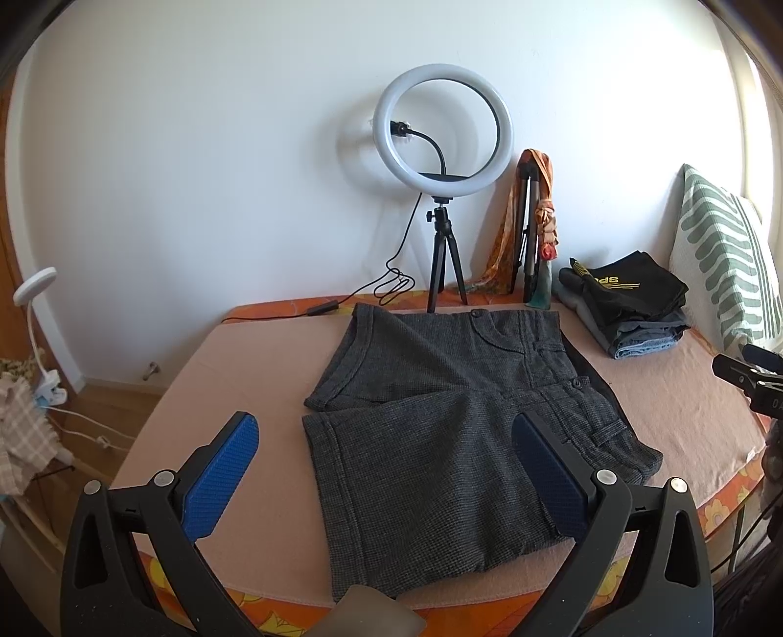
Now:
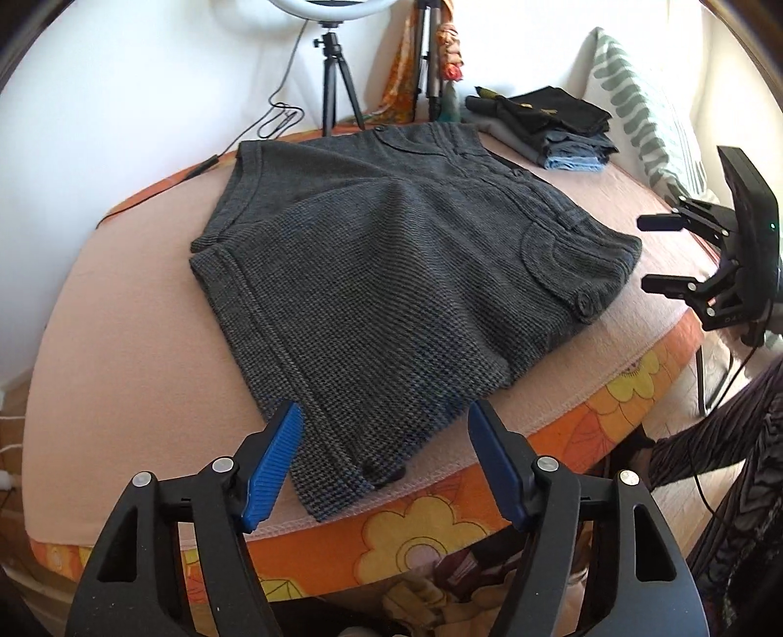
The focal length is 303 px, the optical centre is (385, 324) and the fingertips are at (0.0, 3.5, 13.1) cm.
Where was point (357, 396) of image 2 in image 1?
[385, 552]
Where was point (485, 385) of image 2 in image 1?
[454, 572]
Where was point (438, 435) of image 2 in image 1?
[420, 588]
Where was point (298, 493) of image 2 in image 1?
[332, 590]
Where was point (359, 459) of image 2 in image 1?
[371, 585]
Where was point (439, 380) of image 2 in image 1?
[429, 562]
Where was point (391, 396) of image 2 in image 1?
[401, 561]
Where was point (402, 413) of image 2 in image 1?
[402, 571]
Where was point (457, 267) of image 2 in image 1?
[485, 482]
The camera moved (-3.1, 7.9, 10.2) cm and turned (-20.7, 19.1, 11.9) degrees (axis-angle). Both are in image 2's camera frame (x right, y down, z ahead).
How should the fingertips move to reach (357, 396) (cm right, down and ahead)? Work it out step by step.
Same point in image 1: (385, 552)
Lens distortion: too large to triangulate
Depth by eye ~ 15.8 cm
Right of the camera = (x - centre x) * depth / focal length = (357 - 385) * 15.8 / 303 = -1.5 cm
Down from the camera = (y - centre y) * depth / focal length = (396 - 324) * 15.8 / 303 = 3.8 cm
Offset = (right, down, depth) - fingertips = (-1.5, 3.8, 15.8) - (0.0, 3.5, 13.1) = (-1.5, 0.3, 2.7) cm
Would the fingertips close on that exact spot? no
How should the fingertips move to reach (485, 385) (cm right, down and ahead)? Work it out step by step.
Same point in image 1: (454, 572)
Lens distortion: too large to triangulate
Depth by eye ~ 13.4 cm
Right of the camera ~ 4.7 cm
Down from the camera ~ 2.9 cm
Offset = (right, down, depth) - fingertips = (4.7, 2.9, 13.4) - (0.0, 3.5, 13.1) = (4.7, -0.6, 0.3) cm
Would the fingertips close on that exact spot? maybe
